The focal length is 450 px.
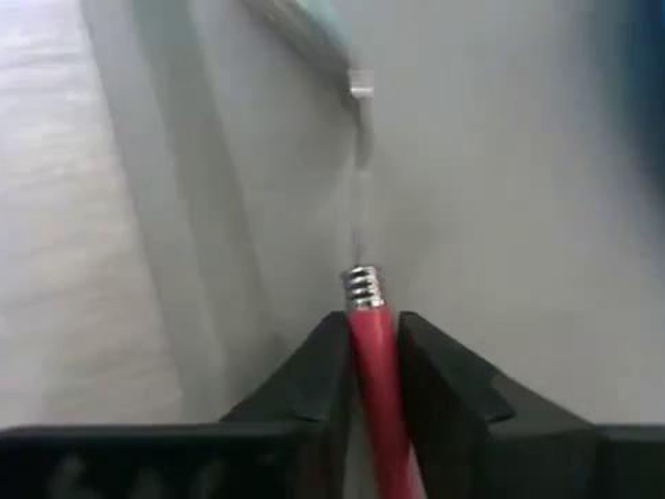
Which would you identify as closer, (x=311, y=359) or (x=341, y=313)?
(x=311, y=359)

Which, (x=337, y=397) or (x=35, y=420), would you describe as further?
(x=35, y=420)

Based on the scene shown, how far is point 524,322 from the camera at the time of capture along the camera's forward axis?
104 mm

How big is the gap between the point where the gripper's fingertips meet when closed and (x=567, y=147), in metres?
0.066

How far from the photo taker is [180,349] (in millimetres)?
96

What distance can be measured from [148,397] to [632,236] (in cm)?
11.9

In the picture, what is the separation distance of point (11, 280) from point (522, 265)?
0.372 ft

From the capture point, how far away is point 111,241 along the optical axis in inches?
3.82

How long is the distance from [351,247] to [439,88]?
4.5 cm

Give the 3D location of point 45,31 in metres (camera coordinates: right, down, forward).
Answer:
(-0.065, -0.049, 0.101)

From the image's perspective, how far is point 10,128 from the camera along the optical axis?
0.321 feet

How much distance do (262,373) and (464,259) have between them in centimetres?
5.2

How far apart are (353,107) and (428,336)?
55 millimetres

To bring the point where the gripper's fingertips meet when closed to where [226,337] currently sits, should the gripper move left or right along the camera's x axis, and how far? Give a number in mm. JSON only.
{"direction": "left", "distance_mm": 33}

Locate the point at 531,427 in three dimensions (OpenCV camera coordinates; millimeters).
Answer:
(25, 23, 56)

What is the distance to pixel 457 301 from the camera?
103 mm

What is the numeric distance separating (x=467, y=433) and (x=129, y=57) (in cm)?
10.4

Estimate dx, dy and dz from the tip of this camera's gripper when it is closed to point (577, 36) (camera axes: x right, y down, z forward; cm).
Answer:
(5.2, -7.5, 0.5)

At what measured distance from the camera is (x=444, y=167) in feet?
0.350

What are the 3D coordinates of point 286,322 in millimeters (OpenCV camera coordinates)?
(-10, 16, 99)

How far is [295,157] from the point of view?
10.3cm

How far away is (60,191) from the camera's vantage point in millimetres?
97

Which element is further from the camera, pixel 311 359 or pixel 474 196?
pixel 474 196

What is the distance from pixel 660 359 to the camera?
106 mm
